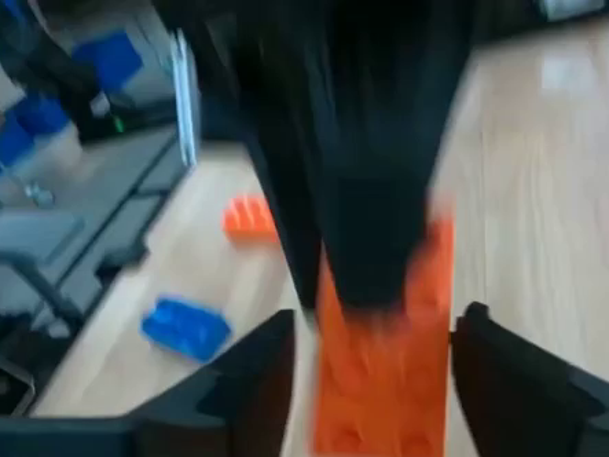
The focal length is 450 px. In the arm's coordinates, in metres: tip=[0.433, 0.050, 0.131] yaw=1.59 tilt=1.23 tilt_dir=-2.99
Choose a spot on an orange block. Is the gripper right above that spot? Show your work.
Orange block: at (384, 351)
Where the gripper would land: (370, 326)
Error right in the picture ≈ 0.003 m
Error up in the picture ≈ -0.008 m
Picture right, in the arm's axes = (cos(yaw), sin(yaw)) = (cos(1.59), sin(1.59)) = (-0.019, 1.000)
Picture up, in the arm's axes = (-sin(yaw), cos(yaw)) = (-1.000, -0.019)
Move = error right · picture right + error up · picture up = 0.003 · (-0.019, 1.000) + (-0.008) · (-1.000, -0.019) = (0.008, 0.003) m
Target = tip + move = (0.433, 0.050) + (0.008, 0.003) = (0.441, 0.053) m
Distance to move = √(0.008² + 0.003²) = 0.009 m
Lined up (within 0.02 m)? 0.009 < 0.02, so yes
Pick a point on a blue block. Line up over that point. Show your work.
Blue block: at (184, 328)
Where the gripper would land: (370, 326)
Error right in the picture ≈ -0.152 m
Error up in the picture ≈ 0.119 m
Picture right, in the arm's axes = (cos(yaw), sin(yaw)) = (cos(1.59), sin(1.59)) = (-0.019, 1.000)
Picture up, in the arm's axes = (-sin(yaw), cos(yaw)) = (-1.000, -0.019)
Move = error right · picture right + error up · picture up = -0.152 · (-0.019, 1.000) + 0.119 · (-1.000, -0.019) = (-0.116, -0.154) m
Target = tip + move = (0.433, 0.050) + (-0.116, -0.154) = (0.317, -0.104) m
Distance to move = √((-0.116)² + (-0.154)²) = 0.193 m
Lined up to begin with (within 0.02 m)? 0.193 ≥ 0.02, so no
